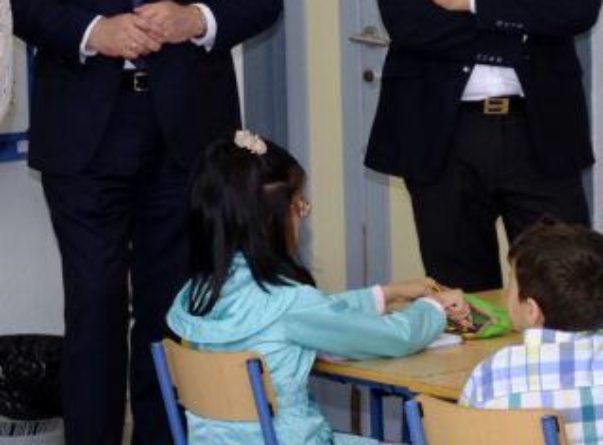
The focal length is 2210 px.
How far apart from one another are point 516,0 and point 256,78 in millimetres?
1599

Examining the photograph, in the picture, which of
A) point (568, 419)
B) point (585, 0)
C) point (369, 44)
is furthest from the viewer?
point (369, 44)

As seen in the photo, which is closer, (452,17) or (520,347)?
(520,347)

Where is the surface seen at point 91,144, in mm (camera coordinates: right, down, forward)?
(-494, -183, 5180)

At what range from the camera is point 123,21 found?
5018 millimetres

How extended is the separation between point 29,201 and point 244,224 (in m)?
2.30

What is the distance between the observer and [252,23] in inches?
207

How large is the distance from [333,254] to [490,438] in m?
2.85

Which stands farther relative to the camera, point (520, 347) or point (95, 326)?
point (95, 326)

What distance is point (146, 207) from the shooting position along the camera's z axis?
17.5 ft

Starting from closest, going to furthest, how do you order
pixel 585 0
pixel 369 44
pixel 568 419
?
pixel 568 419
pixel 585 0
pixel 369 44

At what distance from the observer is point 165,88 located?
5.17 metres

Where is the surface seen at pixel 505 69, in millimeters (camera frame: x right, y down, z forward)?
(465, -350, 5078)

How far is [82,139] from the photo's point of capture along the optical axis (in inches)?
204

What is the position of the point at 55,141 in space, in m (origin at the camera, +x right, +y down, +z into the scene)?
(-0.59, -0.19, 5.24)

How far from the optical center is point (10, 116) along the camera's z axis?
20.7 ft

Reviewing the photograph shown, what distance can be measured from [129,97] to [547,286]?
1.67 meters

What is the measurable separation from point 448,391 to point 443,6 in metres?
1.33

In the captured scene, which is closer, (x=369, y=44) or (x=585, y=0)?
(x=585, y=0)

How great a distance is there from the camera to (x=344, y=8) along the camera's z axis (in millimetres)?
6214

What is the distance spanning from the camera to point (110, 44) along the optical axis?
504 cm

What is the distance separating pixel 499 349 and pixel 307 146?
2.52 meters

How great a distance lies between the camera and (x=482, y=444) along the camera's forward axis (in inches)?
143
